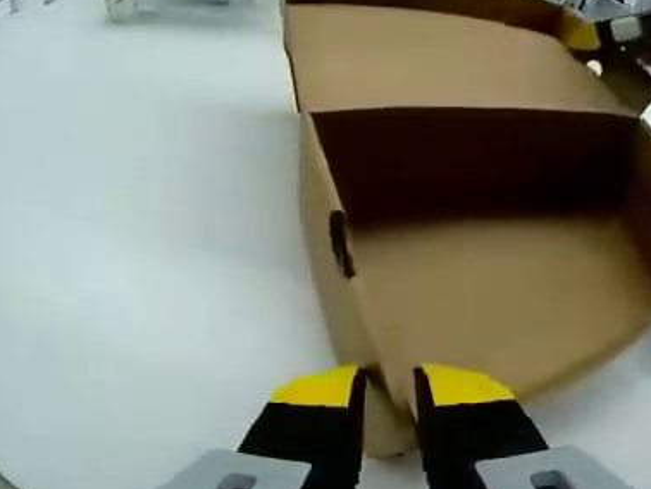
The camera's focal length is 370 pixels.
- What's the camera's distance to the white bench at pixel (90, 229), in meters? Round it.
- 0.22 m.
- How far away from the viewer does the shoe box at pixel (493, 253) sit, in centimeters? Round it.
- 22 cm.
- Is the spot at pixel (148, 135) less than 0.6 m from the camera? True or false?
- True.
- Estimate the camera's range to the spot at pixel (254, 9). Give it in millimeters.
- 457 mm.
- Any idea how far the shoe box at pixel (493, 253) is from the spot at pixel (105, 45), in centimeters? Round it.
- 50 cm.
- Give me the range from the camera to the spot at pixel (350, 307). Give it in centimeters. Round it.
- 13 cm.
